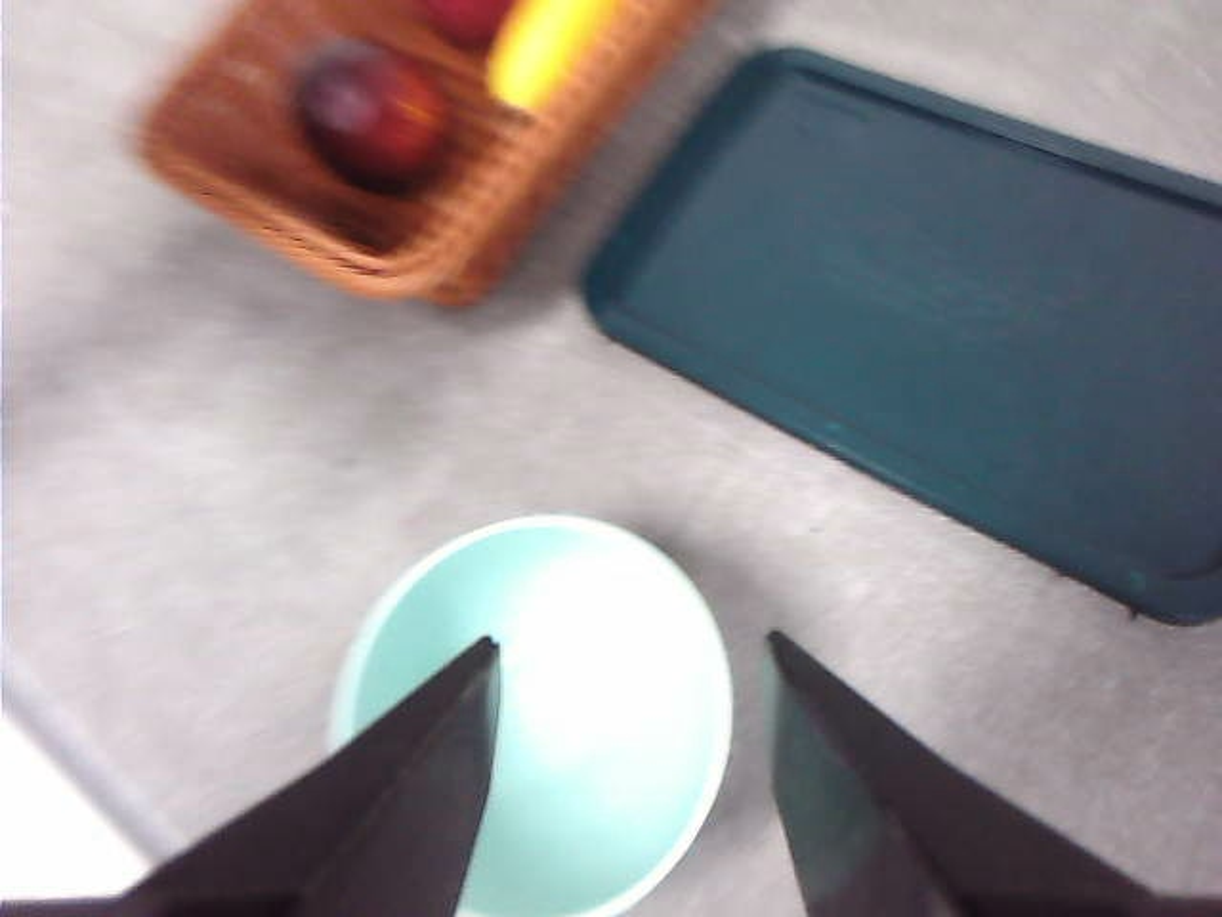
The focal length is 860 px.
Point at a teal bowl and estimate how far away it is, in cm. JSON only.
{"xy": [613, 730], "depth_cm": 29.8}
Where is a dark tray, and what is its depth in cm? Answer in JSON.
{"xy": [961, 295], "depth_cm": 33.0}
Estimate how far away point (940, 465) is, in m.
0.306
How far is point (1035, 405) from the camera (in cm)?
30.7
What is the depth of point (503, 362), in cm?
36.8
